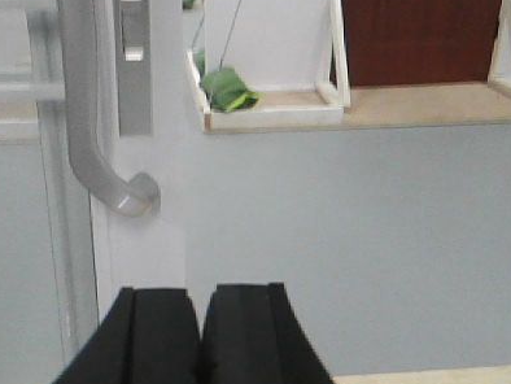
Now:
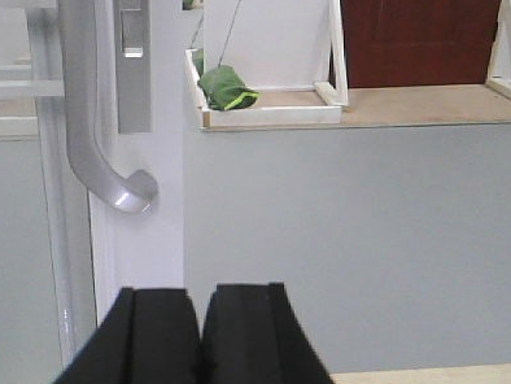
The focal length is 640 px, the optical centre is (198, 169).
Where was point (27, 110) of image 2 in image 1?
[29, 114]
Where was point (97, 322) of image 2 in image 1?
[99, 322]
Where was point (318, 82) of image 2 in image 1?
[319, 82]
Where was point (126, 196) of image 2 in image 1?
[127, 199]
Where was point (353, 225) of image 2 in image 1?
[355, 225]
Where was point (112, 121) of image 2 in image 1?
[113, 123]
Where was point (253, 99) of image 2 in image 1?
[254, 100]
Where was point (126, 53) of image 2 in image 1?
[126, 55]
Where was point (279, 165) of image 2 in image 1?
[281, 166]
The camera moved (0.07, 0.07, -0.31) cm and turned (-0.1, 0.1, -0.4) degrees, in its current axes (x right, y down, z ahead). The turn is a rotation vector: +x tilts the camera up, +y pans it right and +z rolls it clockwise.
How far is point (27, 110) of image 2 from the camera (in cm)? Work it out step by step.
Same point in image 1: (29, 114)
Lens distortion: small
Corrected for the turn = (29, 114) rotated by (0.1, -0.1, 0.4) degrees = (28, 112)
Parallax in y = 112 - 110 = 2 px, too small to triangulate
Depth by eye ~ 50.1 cm
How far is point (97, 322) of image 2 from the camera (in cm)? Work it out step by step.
Same point in image 1: (99, 322)
Lens distortion: small
Corrected for the turn = (99, 322) rotated by (0.1, -0.1, 0.4) degrees = (97, 320)
Parallax in y = 320 - 322 = -2 px, too small to triangulate
Depth by eye ~ 58.1 cm
